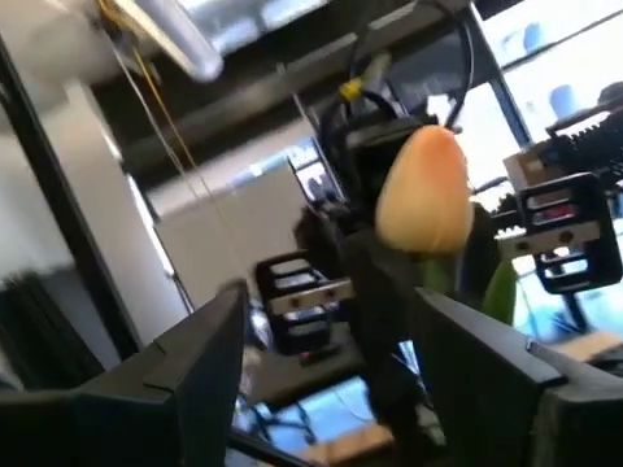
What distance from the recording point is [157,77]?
141.17 inches

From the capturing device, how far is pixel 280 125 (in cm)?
361.3

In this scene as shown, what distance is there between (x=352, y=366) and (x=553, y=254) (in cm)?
89.9

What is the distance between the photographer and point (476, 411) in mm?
77

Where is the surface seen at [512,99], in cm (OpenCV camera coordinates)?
(162.4, -109.3, 347.1)

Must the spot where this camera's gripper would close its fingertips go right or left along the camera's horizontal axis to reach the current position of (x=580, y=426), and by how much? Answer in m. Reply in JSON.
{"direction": "right", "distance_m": 0.027}

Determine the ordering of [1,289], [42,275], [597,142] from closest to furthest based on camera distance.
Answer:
1. [597,142]
2. [1,289]
3. [42,275]

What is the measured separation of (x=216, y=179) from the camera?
3.640 m

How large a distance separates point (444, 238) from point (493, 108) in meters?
3.791

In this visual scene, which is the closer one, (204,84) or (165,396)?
(165,396)

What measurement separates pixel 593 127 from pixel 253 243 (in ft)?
7.334

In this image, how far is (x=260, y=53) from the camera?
354.5 centimetres

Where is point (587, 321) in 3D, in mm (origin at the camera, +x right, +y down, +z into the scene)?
(1601, 510, 2499)

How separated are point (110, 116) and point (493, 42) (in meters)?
3.271

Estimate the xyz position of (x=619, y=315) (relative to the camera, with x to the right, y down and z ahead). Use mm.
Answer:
(1757, 471, 2457)

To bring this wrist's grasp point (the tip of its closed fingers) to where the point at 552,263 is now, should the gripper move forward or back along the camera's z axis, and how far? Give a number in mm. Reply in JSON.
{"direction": "forward", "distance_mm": 106}

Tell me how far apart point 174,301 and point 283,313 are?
338.7 cm

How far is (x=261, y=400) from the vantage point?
3.528ft

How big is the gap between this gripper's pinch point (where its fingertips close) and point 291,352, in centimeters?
14.5

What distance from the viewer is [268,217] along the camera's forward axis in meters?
3.259

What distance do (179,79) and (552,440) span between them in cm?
395.7

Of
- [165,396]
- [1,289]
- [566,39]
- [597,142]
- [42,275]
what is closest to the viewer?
[165,396]

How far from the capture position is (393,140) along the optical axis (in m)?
0.233

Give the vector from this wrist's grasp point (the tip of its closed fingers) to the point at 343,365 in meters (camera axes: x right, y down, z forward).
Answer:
(0.072, 0.311, 0.950)

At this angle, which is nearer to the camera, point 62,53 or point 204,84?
point 62,53

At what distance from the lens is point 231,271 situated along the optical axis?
3246mm

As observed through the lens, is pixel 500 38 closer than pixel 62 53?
No
